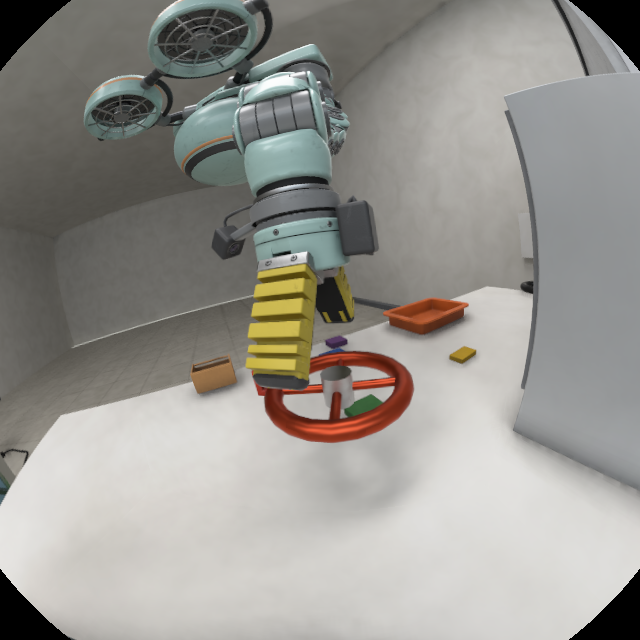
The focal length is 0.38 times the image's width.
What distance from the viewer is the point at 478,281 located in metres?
2.222

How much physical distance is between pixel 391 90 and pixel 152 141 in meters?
4.353

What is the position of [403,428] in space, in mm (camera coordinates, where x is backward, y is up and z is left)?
(-255, -127, -98)

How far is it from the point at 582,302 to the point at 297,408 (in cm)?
35.6

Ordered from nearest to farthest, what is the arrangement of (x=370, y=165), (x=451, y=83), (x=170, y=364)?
(x=451, y=83) → (x=170, y=364) → (x=370, y=165)

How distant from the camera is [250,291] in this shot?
8.100 metres

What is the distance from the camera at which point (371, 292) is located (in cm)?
413.2

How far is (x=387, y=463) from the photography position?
210 mm

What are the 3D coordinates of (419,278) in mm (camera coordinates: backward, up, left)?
(-3037, 552, -1323)

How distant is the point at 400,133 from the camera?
2.424 m

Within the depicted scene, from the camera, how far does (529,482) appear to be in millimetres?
127

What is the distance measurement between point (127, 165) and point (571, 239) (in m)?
6.515

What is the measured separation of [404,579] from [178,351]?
12.630 ft

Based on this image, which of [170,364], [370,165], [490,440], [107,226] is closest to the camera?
[490,440]

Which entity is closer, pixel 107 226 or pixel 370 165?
pixel 370 165

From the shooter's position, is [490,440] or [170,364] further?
[170,364]

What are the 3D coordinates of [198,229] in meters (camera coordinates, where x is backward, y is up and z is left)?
(-6.948, 2.963, 3.978)

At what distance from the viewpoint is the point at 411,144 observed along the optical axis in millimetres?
2361

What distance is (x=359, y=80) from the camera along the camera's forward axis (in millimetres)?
2520

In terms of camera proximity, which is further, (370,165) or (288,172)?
(370,165)

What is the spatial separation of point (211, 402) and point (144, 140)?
5404mm

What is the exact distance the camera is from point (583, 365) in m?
0.117

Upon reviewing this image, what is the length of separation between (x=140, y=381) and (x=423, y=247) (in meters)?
3.866
